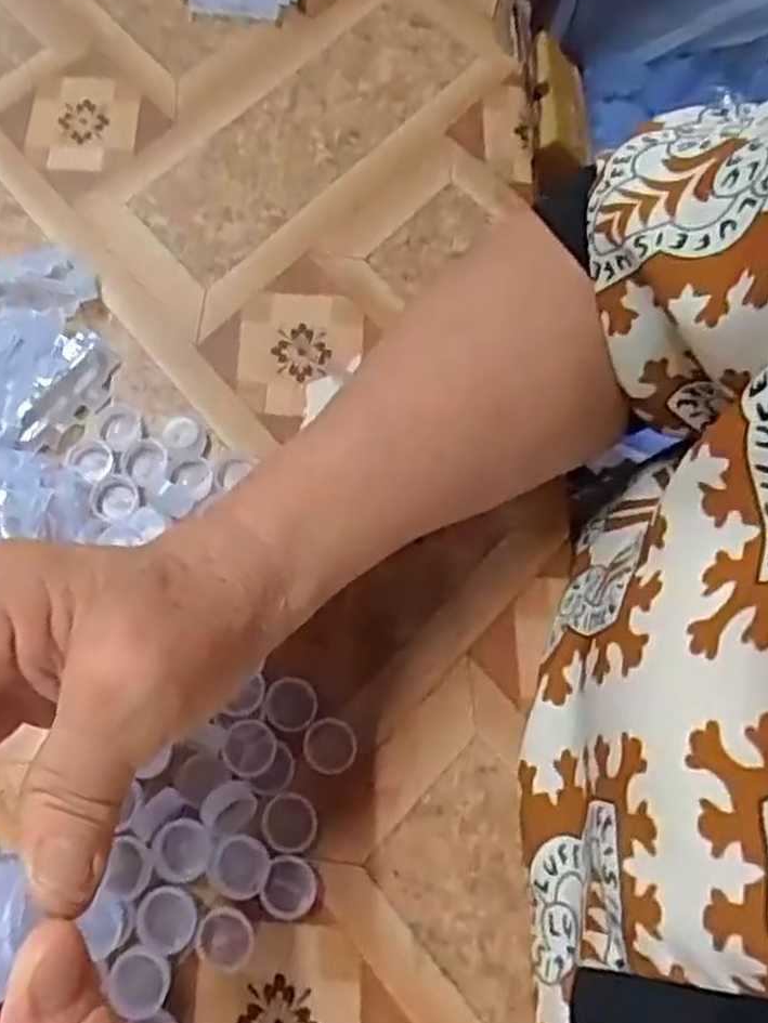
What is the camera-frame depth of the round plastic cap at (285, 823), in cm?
30.6
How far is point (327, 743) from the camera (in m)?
0.313
